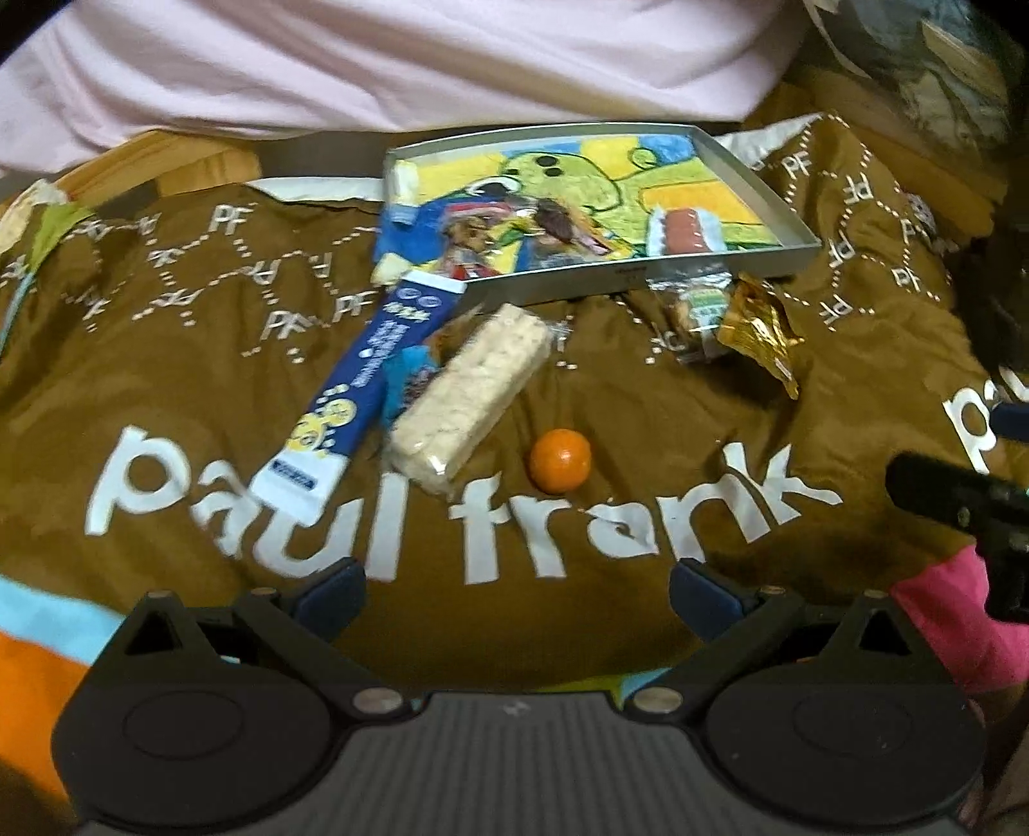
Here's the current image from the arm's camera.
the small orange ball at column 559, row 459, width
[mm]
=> roughly 33 mm
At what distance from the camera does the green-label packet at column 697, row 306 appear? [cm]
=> roughly 30.1 cm
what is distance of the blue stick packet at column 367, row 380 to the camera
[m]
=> roughly 0.252 m
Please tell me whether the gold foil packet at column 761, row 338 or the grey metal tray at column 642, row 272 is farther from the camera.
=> the grey metal tray
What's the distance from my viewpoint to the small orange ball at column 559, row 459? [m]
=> roughly 0.237 m
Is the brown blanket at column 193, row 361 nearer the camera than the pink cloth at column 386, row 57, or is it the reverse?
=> the brown blanket
